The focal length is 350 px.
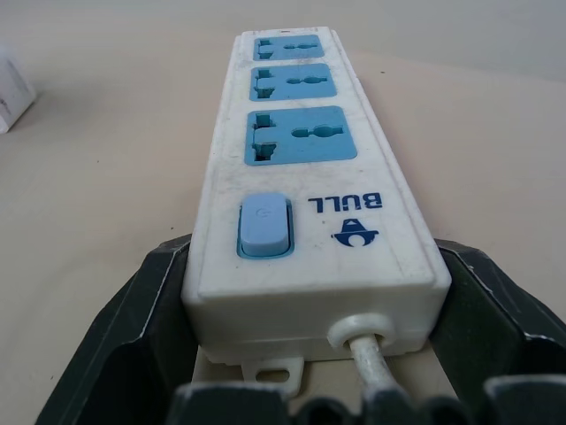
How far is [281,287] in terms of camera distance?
6.9 centimetres

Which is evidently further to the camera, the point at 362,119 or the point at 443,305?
the point at 362,119

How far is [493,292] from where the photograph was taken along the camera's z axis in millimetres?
64

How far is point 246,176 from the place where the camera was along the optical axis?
0.10 m

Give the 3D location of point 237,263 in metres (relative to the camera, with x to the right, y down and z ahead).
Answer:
(-0.009, 0.011, 0.073)

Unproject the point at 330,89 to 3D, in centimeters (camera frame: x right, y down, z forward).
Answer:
(2.0, -4.6, 13.1)

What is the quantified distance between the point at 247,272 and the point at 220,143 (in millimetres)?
52

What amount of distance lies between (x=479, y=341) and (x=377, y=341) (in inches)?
0.83

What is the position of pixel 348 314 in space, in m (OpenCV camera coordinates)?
(0.015, 0.022, 0.074)

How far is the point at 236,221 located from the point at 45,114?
0.636 ft

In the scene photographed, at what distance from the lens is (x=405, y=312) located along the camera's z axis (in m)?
0.07

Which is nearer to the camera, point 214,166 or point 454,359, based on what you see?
point 454,359

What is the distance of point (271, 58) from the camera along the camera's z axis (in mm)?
157

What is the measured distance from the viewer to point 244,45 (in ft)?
0.56

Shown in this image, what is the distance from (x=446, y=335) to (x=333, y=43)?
5.61 inches

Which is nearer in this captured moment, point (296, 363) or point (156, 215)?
point (296, 363)

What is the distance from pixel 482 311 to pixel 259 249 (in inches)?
1.75

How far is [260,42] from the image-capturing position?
0.565ft

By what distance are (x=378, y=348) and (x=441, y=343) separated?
15mm

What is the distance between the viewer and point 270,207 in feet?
0.27

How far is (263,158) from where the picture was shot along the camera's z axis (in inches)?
4.23
